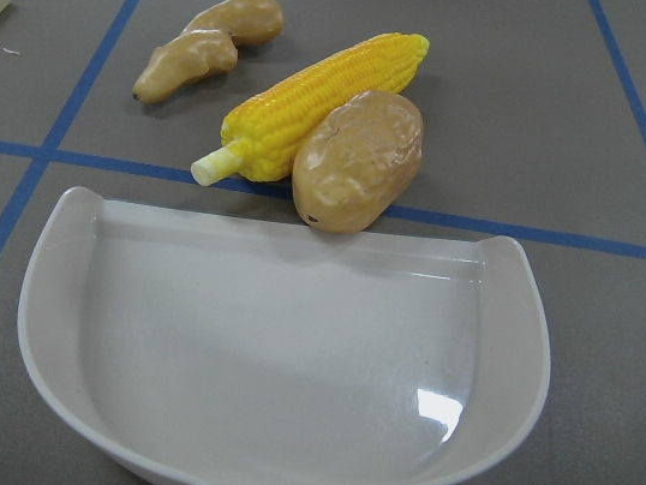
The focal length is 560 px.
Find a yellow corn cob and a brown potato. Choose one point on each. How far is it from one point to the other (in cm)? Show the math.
Yellow corn cob: pixel (264, 131), depth ≈ 29.7 cm
Brown potato: pixel (357, 161), depth ≈ 27.8 cm
Offset in the image plane ≈ 5.0 cm
Depth offset = 29.7 − 27.8 = 1.9 cm
Distance = √(offset in the image plane² + depth offset²) = √(5.0² + 1.9²) = 5.3 cm
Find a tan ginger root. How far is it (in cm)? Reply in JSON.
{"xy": [247, 19], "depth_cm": 39.1}
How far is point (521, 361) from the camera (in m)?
0.248
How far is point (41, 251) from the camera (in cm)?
26.5
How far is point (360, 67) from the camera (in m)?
0.336
